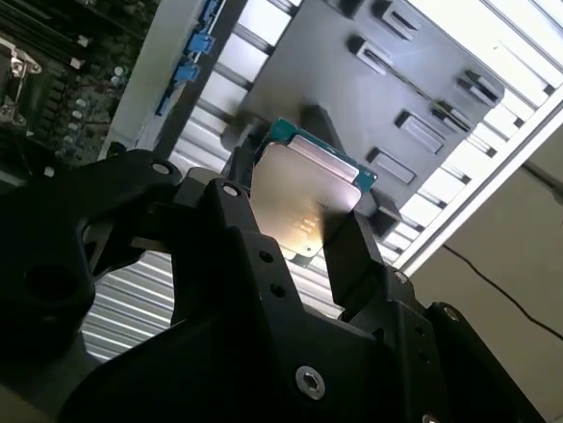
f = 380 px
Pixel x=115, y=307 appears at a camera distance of 518 mm.
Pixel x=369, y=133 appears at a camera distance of 396 mm.
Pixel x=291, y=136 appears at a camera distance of 133 mm.
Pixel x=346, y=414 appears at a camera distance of 64 mm.
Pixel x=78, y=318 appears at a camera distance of 62 mm.
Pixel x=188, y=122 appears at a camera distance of 388 mm.
